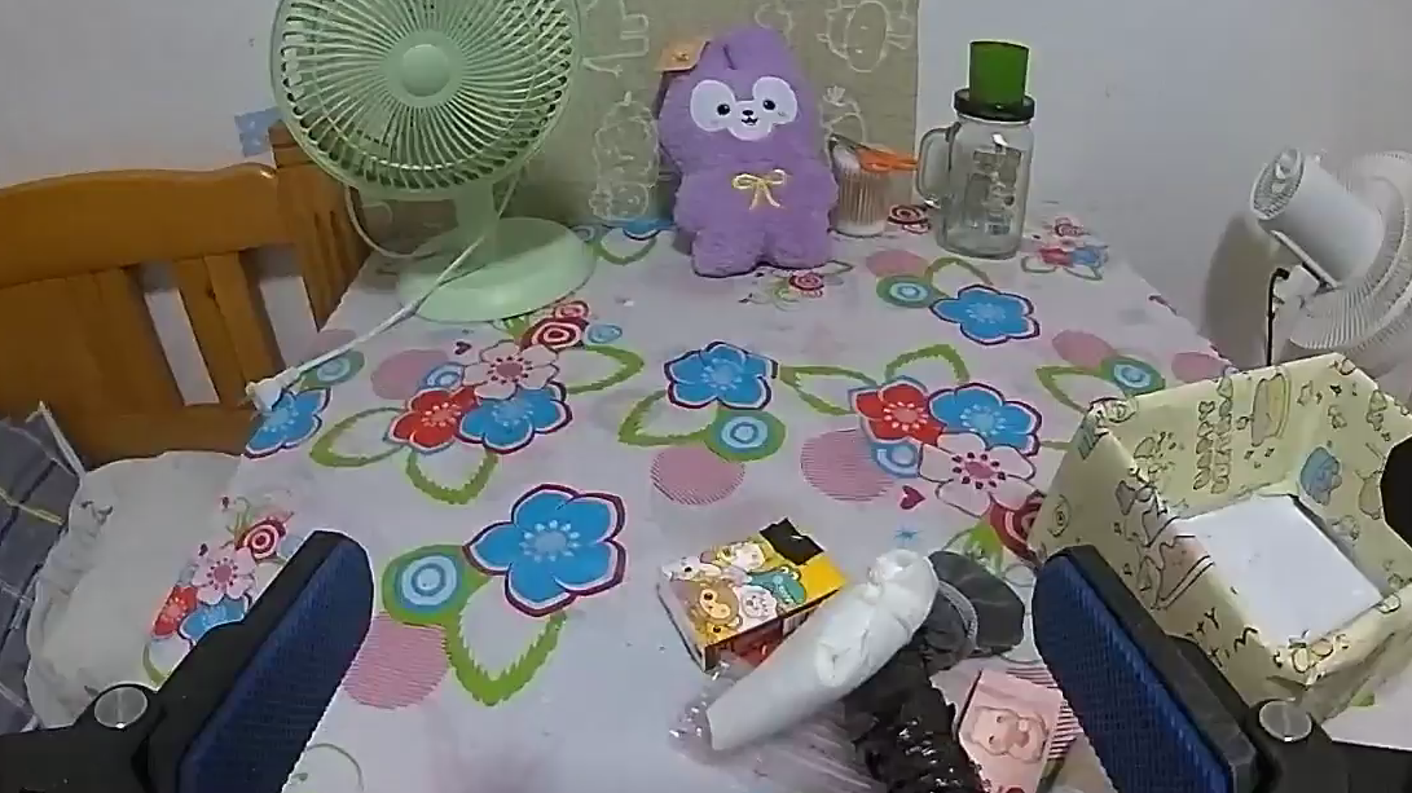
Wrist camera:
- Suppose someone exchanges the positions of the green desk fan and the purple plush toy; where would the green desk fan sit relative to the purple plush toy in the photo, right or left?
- Right
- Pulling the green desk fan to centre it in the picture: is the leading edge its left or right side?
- Right
